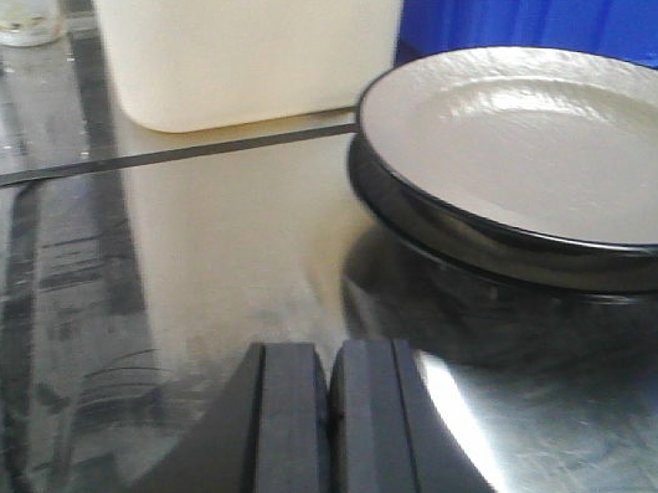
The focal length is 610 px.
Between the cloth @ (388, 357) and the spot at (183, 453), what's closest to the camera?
Not in this picture.
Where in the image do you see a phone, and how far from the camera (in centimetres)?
Not in the image.
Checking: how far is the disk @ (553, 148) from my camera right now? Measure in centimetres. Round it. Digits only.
36
